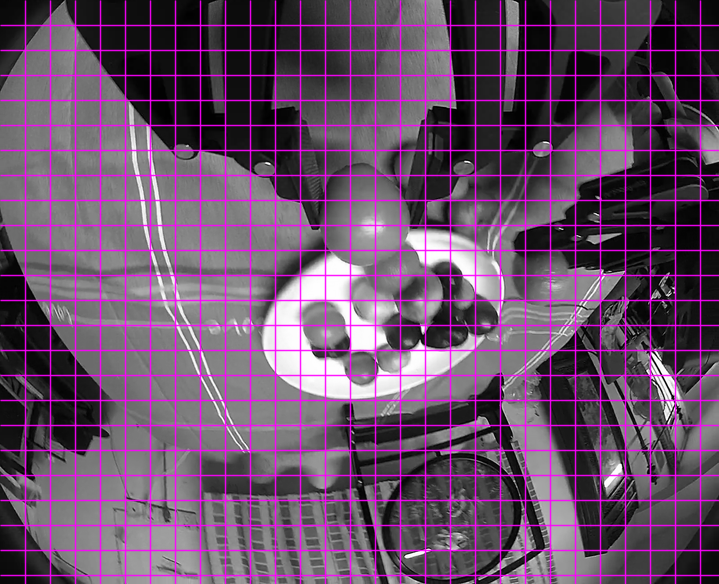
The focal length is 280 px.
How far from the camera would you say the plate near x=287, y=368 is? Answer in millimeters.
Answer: Estimated at 284 mm.
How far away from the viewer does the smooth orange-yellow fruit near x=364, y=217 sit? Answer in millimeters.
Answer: Looks like 97 mm.
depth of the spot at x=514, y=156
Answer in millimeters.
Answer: Around 191 mm.
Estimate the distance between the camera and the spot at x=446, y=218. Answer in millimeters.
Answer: About 224 mm.
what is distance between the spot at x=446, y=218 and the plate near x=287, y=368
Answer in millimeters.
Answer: 220 mm
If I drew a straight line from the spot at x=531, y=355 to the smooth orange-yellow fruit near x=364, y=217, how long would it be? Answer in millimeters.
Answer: Around 549 mm, point to point.
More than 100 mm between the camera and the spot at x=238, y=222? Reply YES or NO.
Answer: YES
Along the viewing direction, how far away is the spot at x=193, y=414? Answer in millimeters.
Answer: About 359 mm from the camera.
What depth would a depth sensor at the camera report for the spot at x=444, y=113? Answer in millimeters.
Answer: Roughly 61 mm.
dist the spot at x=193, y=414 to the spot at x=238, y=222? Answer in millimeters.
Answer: My estimate is 360 mm.
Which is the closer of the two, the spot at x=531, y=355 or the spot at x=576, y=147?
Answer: That would be the spot at x=576, y=147.
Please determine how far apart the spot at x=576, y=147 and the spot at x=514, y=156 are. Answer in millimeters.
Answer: About 87 mm apart.
